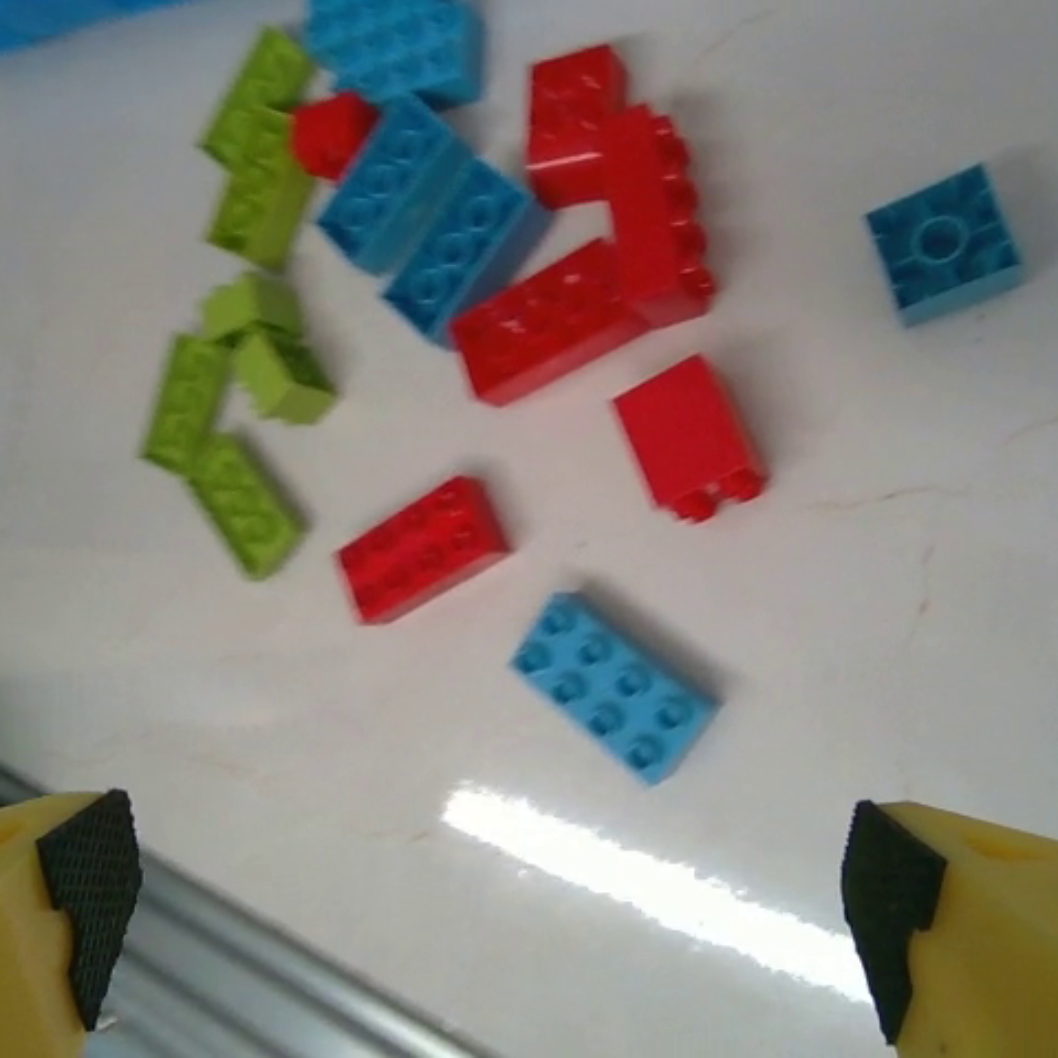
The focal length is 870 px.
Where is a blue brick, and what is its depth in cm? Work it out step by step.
Position in the image: (607, 684)
Opposite edges: (534, 627), (689, 748)
Span in pixels = sqrt((689 - 534)^2 + (748 - 627)^2) = 197 px
Actual span ≈ 6.3 cm
Depth = focal length * actual span / span in pixels = 870 * 6.3 / 197 = 27.8 cm
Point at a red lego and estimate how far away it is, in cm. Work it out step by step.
Position in the image: (695, 452)
Opposite edges: (640, 466), (739, 419)
Span in pixels = sqrt((739 - 640)^2 + (466 - 419)^2) = 110 px
Actual span ≈ 3.2 cm
Depth = focal length * actual span / span in pixels = 870 * 3.2 / 110 = 25.3 cm
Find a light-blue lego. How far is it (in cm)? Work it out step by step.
Position in the image: (951, 254)
Opposite edges: (922, 192), (967, 305)
Span in pixels = sqrt((967 - 922)^2 + (305 - 192)^2) = 122 px
Actual span ≈ 3.4 cm
Depth = focal length * actual span / span in pixels = 870 * 3.4 / 122 = 24.2 cm
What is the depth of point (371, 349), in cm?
36.1
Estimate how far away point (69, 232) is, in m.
0.471
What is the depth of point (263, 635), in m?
0.382
